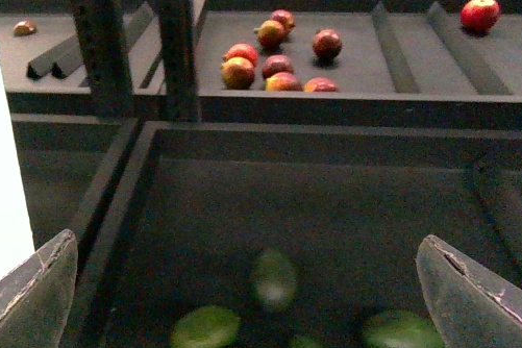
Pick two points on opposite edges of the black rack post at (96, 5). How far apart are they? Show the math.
True size ≈ 7.7 cm
Opposite edges: (73, 11), (118, 1)
Size in the image = √((118 − 73)² + (11 − 1)²) = 46 px
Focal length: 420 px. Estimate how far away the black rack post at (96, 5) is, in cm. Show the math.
Depth = focal length × true size / size in the image = 420 × 7.7 / 46 = 70.3 cm
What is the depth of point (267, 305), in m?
0.523
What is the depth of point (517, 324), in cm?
7.0
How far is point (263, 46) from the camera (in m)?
1.025
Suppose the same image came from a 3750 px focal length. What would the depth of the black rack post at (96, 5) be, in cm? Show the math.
Depth = focal length × true size / size in the image = 3750 × 7.7 / 46 = 627.7 cm
